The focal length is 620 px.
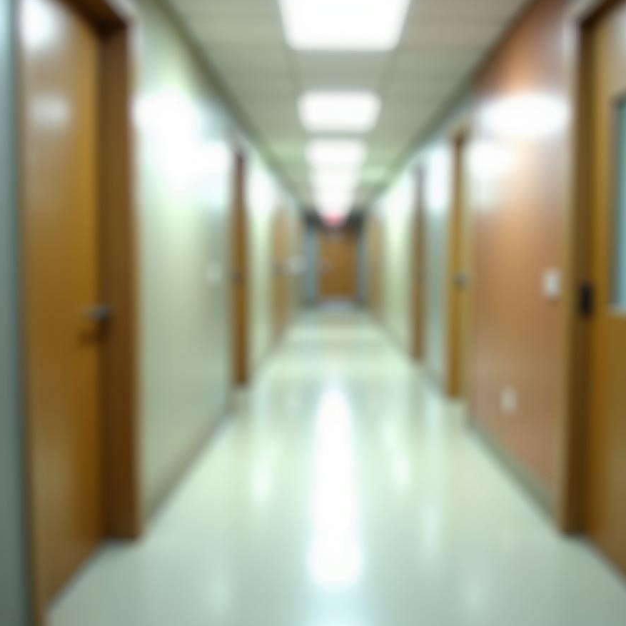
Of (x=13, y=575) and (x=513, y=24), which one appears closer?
(x=13, y=575)

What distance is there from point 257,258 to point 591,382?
4.90 metres

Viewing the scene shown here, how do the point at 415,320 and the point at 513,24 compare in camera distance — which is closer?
the point at 513,24

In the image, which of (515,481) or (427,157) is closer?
(515,481)

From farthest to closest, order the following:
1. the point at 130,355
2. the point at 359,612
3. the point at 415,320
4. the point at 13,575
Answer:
the point at 415,320 > the point at 130,355 > the point at 359,612 > the point at 13,575

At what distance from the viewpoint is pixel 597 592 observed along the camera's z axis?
2.29 m

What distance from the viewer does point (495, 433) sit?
13.0 feet

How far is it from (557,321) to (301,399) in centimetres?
317

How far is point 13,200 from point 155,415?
61.6 inches

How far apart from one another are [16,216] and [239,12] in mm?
2191

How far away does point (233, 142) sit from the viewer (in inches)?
211

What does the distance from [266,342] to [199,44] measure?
15.3 ft

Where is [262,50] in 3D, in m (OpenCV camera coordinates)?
(-0.33, -1.72, 4.02)

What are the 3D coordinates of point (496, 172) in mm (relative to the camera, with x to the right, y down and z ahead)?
(1177, -902, 3926)

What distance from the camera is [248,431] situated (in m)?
4.64

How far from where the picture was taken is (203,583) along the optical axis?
7.75 feet

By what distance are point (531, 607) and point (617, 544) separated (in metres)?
0.52

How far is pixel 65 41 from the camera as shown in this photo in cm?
228

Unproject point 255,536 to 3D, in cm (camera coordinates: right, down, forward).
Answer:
(-26, 100, 279)

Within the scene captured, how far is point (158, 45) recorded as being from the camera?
10.2 feet

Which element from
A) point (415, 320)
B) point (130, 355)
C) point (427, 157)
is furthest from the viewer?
point (415, 320)

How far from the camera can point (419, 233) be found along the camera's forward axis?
7527 millimetres

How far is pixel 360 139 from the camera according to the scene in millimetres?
7034
